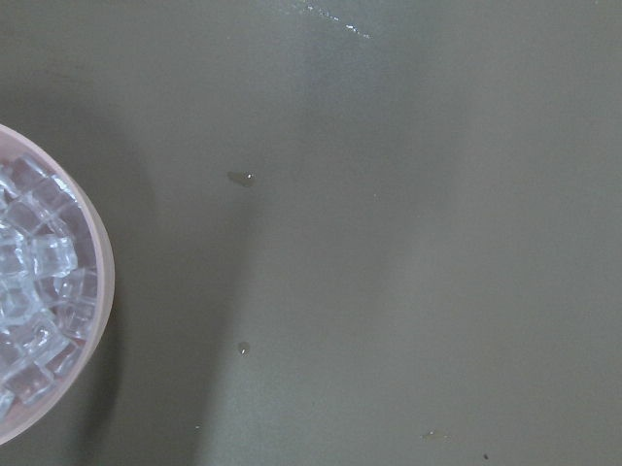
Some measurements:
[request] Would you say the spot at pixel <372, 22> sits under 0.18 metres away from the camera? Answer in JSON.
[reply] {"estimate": false}
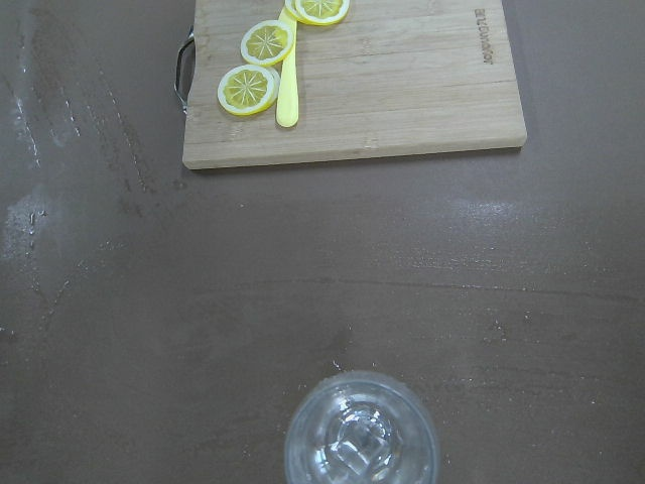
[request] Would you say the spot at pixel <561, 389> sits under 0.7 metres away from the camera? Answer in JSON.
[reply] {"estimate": true}
